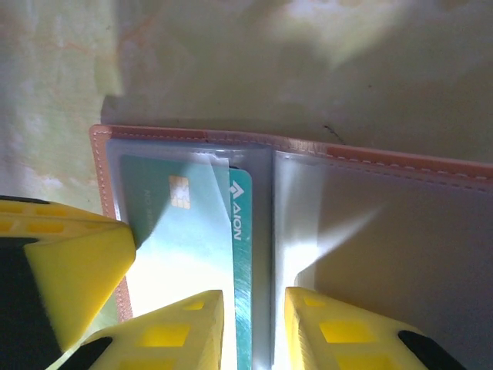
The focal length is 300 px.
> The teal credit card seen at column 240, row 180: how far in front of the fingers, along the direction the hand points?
Around 0.9 cm to go.
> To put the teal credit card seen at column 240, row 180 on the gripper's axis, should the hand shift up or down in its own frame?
Go up.
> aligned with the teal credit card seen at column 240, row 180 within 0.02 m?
no
